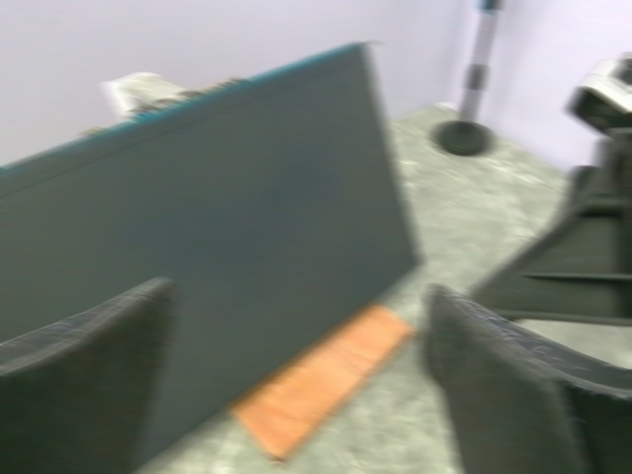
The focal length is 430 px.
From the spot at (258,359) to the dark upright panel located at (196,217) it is 17 cm.
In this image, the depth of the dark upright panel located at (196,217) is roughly 39 cm.
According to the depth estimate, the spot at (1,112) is 53 cm from the camera.
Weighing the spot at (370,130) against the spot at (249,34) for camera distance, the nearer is the spot at (370,130).
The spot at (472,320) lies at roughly 11 cm from the camera.
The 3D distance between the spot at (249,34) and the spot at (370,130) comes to 29 cm.
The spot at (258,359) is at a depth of 45 cm.
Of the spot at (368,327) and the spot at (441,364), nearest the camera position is the spot at (441,364).
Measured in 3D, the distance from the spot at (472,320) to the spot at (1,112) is 63 cm.
